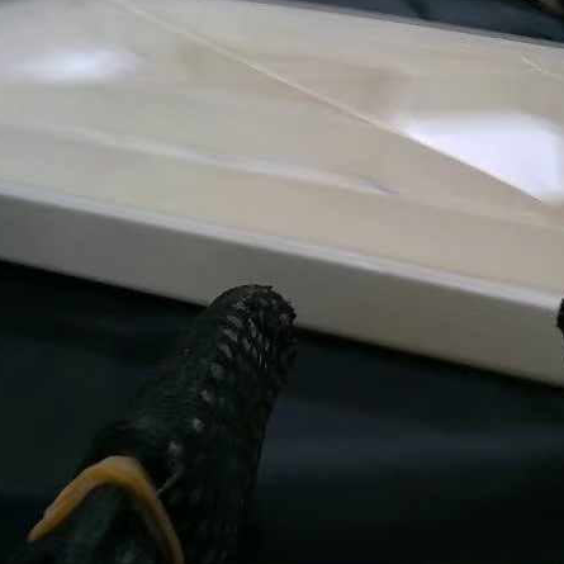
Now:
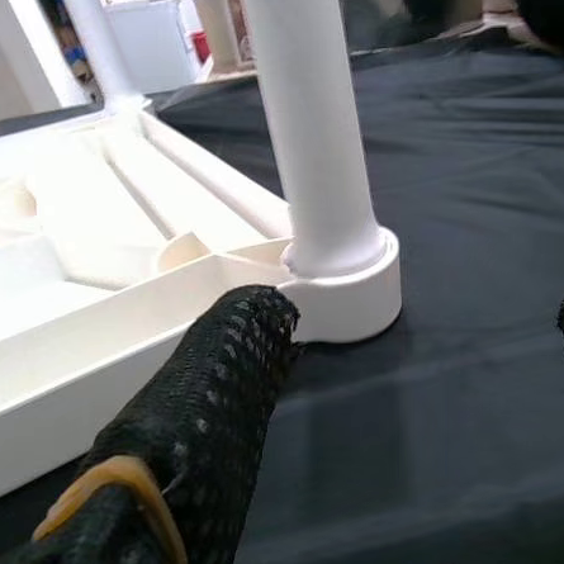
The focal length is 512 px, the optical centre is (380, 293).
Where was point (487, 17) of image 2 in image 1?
out of view
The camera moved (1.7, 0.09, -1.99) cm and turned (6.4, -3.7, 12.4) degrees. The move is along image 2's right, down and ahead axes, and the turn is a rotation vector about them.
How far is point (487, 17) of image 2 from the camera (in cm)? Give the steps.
Match in image 1: out of view, so can't triangulate
Estimated depth ≈ 97.9 cm
